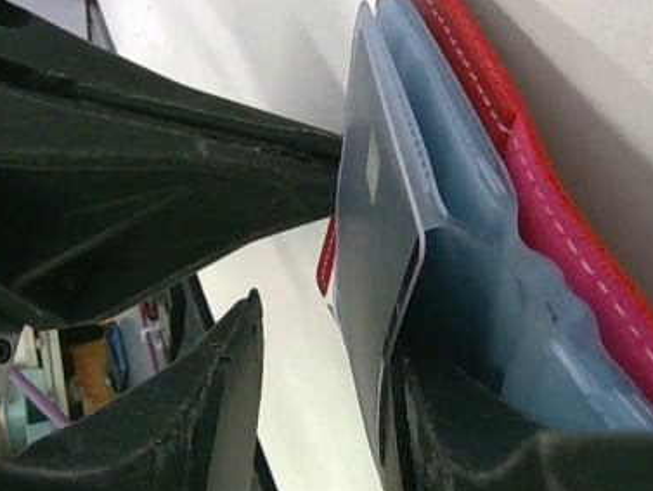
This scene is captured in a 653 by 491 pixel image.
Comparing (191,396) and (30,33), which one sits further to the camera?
(30,33)

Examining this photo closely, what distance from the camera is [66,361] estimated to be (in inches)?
99.07

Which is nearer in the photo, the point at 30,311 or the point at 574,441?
the point at 574,441

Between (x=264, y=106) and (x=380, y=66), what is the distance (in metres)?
0.116

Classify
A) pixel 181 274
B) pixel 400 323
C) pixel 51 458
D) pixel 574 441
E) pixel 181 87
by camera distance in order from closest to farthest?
pixel 574 441
pixel 51 458
pixel 400 323
pixel 181 87
pixel 181 274

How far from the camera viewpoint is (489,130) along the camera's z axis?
0.322 feet

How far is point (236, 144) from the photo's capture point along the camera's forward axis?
0.144 meters

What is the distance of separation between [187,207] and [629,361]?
0.105 m

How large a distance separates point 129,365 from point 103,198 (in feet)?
2.309

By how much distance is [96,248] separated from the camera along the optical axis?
0.552ft

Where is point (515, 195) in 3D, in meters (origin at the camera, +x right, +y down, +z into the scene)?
(0.025, -0.007, 0.091)

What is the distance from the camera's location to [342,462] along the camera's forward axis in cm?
20.9

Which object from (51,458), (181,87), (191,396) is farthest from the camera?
(181,87)

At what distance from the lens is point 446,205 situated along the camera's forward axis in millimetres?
102

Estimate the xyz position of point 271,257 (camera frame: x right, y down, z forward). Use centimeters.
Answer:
(-2.0, 0.4, 24.2)

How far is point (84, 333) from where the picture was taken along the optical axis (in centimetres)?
266.4

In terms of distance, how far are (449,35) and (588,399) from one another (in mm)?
61

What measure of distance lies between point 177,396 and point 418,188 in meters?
0.044

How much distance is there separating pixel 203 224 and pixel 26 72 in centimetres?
5.0

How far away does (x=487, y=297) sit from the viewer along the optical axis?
0.311 ft

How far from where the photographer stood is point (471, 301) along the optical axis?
0.323ft

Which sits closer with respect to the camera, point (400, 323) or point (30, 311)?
point (400, 323)

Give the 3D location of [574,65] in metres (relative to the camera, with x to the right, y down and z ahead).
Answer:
(0.036, -0.026, 0.096)
